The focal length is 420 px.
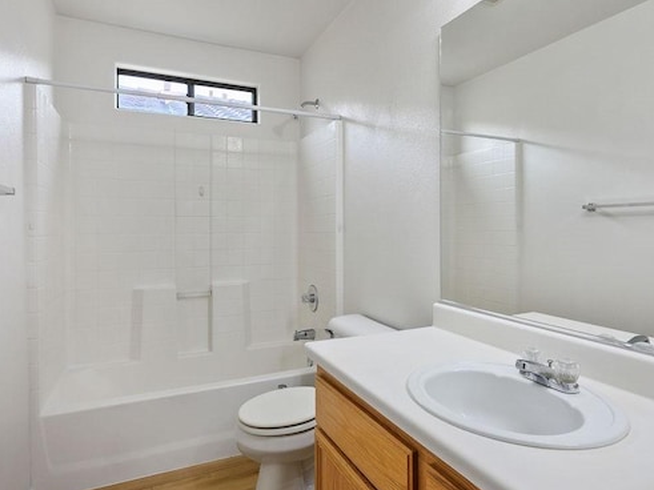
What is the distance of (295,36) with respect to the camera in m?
2.89

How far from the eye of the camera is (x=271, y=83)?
10.6 feet

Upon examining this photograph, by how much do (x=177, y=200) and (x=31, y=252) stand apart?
1080mm

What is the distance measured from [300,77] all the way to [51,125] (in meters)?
1.73

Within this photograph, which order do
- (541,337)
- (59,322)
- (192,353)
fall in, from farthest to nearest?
(192,353), (59,322), (541,337)

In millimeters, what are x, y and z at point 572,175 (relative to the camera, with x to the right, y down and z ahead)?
(689, -197, 1115)

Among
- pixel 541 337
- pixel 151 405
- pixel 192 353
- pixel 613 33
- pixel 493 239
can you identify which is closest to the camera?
pixel 613 33

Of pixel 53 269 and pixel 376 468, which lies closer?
pixel 376 468

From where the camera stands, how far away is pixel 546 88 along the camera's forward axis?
3.88 ft

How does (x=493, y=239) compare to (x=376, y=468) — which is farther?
(x=493, y=239)

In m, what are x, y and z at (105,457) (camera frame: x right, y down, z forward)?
(-1.01, 0.98, 2.04)

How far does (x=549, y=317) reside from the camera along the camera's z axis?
3.90 ft

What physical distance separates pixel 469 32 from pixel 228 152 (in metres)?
2.08

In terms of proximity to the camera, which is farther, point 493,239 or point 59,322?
point 59,322

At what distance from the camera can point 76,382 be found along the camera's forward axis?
2545 millimetres

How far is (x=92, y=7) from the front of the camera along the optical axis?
8.46ft

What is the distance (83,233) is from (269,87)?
1672mm

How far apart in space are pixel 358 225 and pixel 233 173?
1.23 metres

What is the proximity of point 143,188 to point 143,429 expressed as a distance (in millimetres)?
1582

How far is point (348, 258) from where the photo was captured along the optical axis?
2538 mm

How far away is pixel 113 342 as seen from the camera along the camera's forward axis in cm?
287

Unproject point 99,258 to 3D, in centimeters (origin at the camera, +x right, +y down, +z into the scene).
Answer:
(-148, 9, 285)

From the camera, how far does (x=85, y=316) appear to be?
2.82 m
